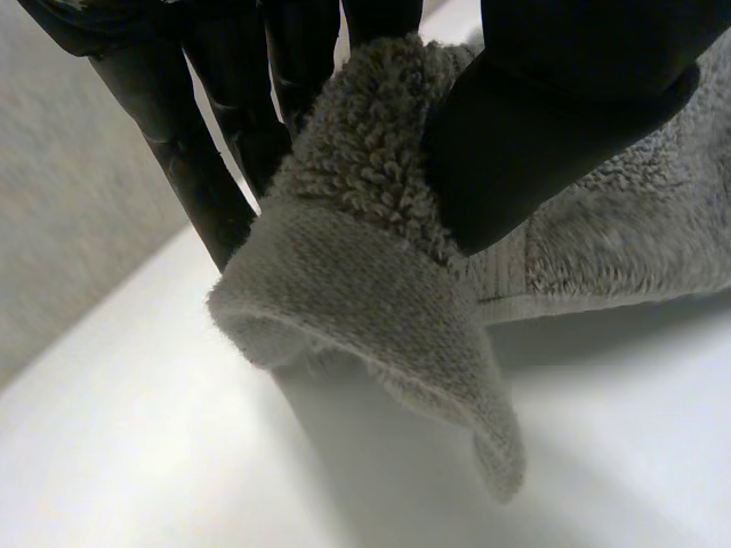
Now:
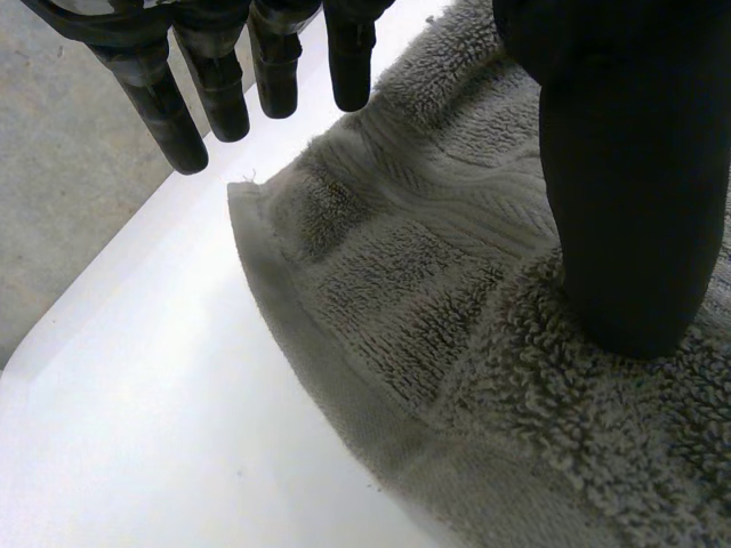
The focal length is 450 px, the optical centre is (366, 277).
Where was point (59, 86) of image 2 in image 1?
[50, 194]
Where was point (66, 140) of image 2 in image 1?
[48, 238]
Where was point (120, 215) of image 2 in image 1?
[86, 302]
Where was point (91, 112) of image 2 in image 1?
[74, 215]
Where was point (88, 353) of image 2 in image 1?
[43, 431]
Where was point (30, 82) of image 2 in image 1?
[25, 190]
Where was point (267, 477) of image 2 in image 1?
[186, 529]
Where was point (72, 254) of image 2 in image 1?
[35, 335]
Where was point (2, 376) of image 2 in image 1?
out of view
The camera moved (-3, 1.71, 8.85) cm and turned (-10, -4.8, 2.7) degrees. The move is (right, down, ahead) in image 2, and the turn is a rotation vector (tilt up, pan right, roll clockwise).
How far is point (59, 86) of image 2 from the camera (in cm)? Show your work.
Match in image 1: (50, 194)
Lens distortion: small
Corrected for the turn = (50, 194) rotated by (10, 4.8, -2.7) degrees = (86, 131)
Parallax in y = 131 - 86 = 45 px
Pixels from centre = 131 - 277 = -146 px
Depth = (focal length · move down - pixels from centre · move ahead) / parallax = (450 · 1.71 - (-146) · 8.85) / 45 = (769.5 - (-1292.1)) / 45 = 2061.6 / 45 = 45.8 cm
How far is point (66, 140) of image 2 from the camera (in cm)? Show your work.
Match in image 1: (48, 238)
Lens distortion: small
Corrected for the turn = (48, 238) rotated by (10, 4.8, -2.7) degrees = (91, 175)
Parallax in y = 175 - 140 = 35 px
Pixels from centre = 175 - 277 = -102 px
Depth = (focal length · move down - pixels from centre · move ahead) / parallax = (450 · 1.71 - (-102) · 8.85) / 35 = (769.5 - (-902.7)) / 35 = 1672.2 / 35 = 47.8 cm
